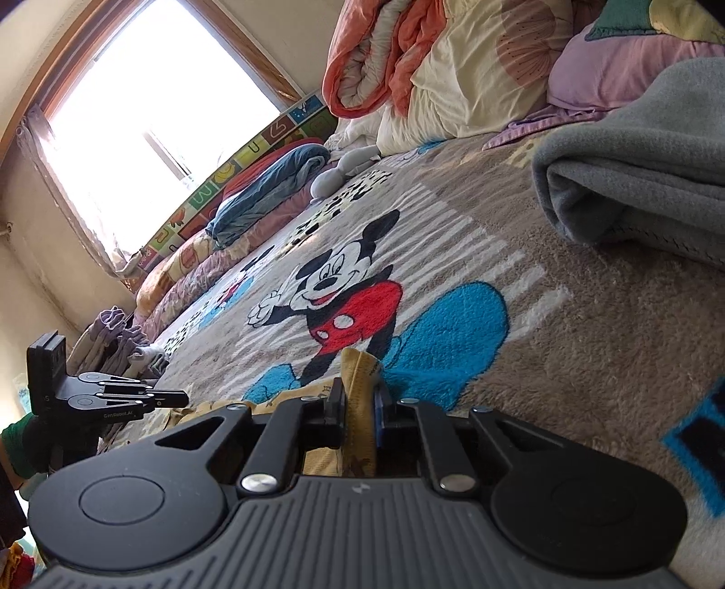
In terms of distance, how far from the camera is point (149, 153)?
1.558 meters

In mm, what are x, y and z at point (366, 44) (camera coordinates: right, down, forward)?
(16, -569, 575)

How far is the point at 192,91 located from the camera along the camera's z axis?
1458 mm

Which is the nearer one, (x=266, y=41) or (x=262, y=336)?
(x=262, y=336)

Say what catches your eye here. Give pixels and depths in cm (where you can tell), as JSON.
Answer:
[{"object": "folded grey blanket", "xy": [644, 181]}, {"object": "yellow garment", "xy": [360, 385], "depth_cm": 12.3}]

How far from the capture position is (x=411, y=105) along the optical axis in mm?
575

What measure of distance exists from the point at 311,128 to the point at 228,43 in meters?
0.736

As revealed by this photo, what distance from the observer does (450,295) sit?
0.192 metres

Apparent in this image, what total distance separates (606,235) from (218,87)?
6.570ft

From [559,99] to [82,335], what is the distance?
92.4cm

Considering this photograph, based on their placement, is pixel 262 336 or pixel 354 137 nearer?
pixel 262 336

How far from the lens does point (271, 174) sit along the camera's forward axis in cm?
121.3

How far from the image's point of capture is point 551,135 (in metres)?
0.117

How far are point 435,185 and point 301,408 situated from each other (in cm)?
34.4

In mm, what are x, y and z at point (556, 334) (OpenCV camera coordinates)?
(79, 12, 119)

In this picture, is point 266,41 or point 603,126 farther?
point 266,41

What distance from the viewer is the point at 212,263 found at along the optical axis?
129.0cm

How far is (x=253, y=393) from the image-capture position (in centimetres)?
25.5
